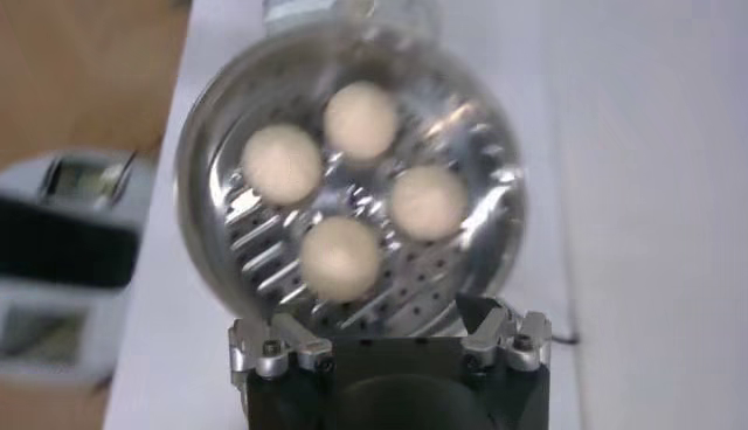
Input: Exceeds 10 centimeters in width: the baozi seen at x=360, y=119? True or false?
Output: false
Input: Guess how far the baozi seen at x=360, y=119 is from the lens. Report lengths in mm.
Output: Somewhere near 374 millimeters.
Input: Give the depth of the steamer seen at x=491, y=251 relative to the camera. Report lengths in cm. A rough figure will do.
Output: It's roughly 35 centimeters from the lens.
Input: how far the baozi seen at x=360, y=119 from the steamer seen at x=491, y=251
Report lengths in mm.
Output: Around 176 millimeters, point to point.
